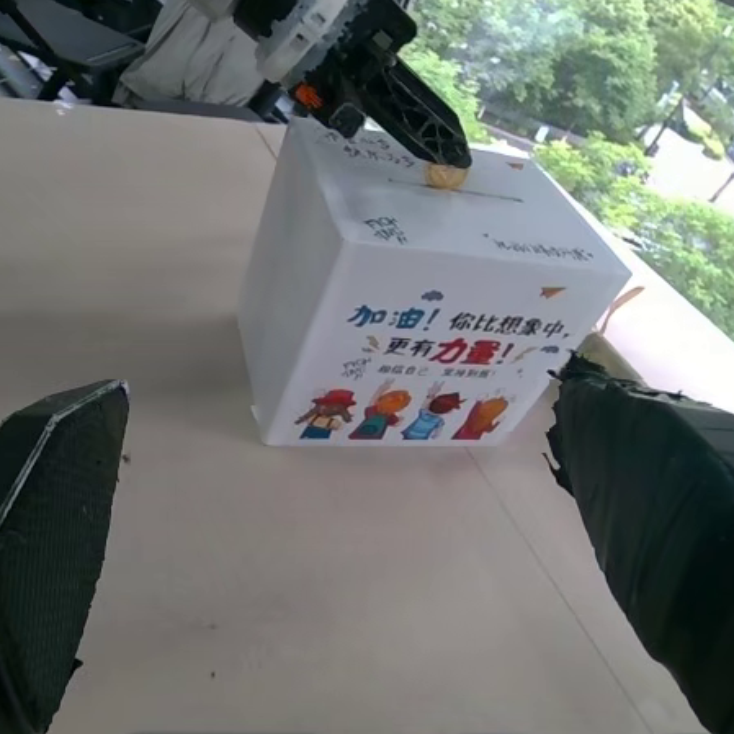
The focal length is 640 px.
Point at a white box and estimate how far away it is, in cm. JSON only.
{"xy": [412, 311], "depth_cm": 36.5}
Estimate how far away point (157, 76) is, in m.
1.077
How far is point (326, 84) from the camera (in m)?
0.333
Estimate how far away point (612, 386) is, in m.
0.090
